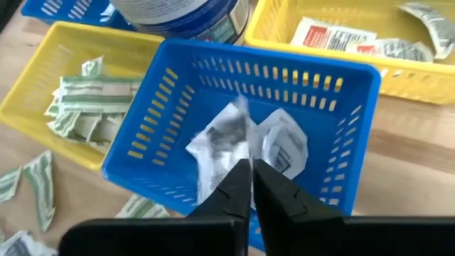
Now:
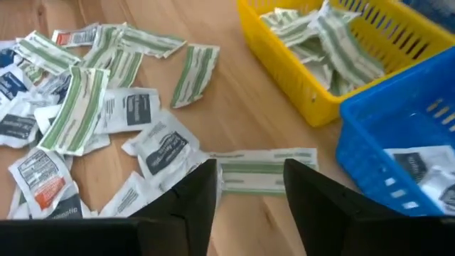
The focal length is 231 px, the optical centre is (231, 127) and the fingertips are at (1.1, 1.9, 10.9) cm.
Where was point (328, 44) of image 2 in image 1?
[90, 107]
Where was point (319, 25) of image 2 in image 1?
[68, 105]
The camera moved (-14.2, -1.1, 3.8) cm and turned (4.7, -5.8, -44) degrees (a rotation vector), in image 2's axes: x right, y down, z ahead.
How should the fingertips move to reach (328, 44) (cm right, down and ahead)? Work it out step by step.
Match in image 1: (90, 107)
Lens distortion: small
Corrected for the turn = (90, 107) rotated by (-4.7, 5.8, 44) degrees = (163, 47)
Disparity in x = 163 − 328 = -165 px
Pixels from centre = 163 − 231 = -68 px
Depth = (focal length × move right − pixels from centre × move ahead) ÷ disparity = (231 × (-14.2) − (-68) × 3.8) ÷ (-165) = (-3280.2 − (-258.4)) ÷ (-165) = -3021.8 ÷ (-165) = 18.3 cm
Right of the camera = (x − centre x) × depth ÷ focal length = (328 − 231) × 18.3 ÷ 231 = 7.7 cm
Down from the camera = (y − centre y) × depth ÷ focal length = (44 − 127) × 18.3 ÷ 231 = -6.6 cm
From the fingertips = (right, down, depth) − fingertips = (7.7, -6.6, 18.3) − (1.1, 1.9, 10.9) = (6.6, -8.5, 7.4) cm
If I closed now, would that point be between the fingertips? no
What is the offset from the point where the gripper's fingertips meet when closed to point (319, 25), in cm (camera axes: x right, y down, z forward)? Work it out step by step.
Match in image 1: (68, 105)
Lens distortion: small
Corrected for the turn = (68, 105) rotated by (-4.7, 5.8, 44) degrees = (150, 32)
Disparity in x = 150 − 319 = -169 px
Pixels from centre = 150 − 231 = -81 px
Depth = (focal length × move right − pixels from centre × move ahead) ÷ disparity = (231 × (-14.2) − (-81) × 3.8) ÷ (-169) = (-3280.2 − (-307.8)) ÷ (-169) = -2972.4 ÷ (-169) = 17.6 cm
Right of the camera = (x − centre x) × depth ÷ focal length = (319 − 231) × 17.6 ÷ 231 = 6.7 cm
Down from the camera = (y − centre y) × depth ÷ focal length = (25 − 127) × 17.6 ÷ 231 = -7.8 cm
From the fingertips = (right, down, depth) − fingertips = (6.7, -7.8, 17.6) − (1.1, 1.9, 10.9) = (5.6, -9.7, 6.7) cm
If I closed now, would that point be between the fingertips? no
